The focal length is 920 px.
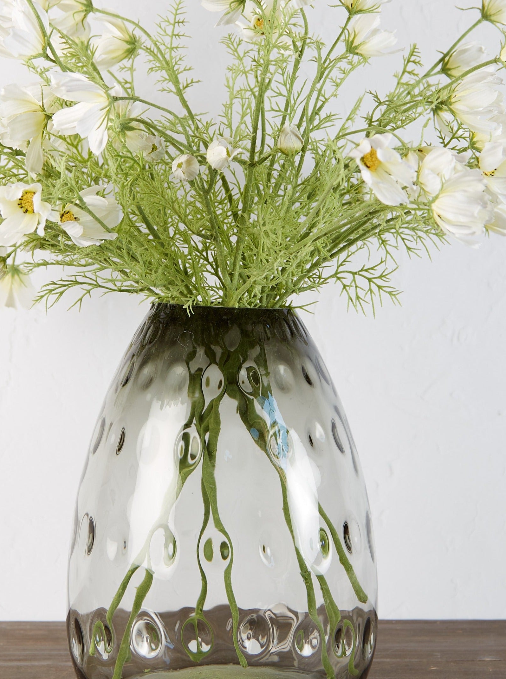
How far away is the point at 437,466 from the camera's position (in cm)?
104

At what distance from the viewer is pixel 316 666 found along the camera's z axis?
751 mm

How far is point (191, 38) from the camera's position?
0.95 meters

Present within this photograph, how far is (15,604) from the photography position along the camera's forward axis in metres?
1.02

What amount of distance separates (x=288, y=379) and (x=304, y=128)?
224 millimetres

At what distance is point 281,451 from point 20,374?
0.39 m

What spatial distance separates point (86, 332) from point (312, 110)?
0.35 meters

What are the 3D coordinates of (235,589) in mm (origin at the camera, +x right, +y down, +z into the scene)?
(-14, 193, 724)

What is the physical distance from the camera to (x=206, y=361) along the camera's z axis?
730mm

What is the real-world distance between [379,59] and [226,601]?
58 centimetres

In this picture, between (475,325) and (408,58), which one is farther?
(475,325)

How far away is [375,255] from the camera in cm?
99

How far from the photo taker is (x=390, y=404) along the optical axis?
1.03 meters

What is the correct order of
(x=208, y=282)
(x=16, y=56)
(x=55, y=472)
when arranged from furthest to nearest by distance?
(x=55, y=472), (x=208, y=282), (x=16, y=56)

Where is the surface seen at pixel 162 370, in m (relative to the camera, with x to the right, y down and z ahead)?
(-0.07, 0.02, 0.74)

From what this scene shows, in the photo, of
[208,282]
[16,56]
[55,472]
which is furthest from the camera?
[55,472]

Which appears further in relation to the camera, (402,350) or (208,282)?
(402,350)

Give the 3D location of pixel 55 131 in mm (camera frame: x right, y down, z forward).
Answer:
(-140, -148, 642)

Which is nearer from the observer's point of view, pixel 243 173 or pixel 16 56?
pixel 16 56

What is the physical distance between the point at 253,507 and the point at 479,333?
1.37ft

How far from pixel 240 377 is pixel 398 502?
39cm

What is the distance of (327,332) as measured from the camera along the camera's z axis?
1014 mm

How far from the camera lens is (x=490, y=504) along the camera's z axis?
1.06m
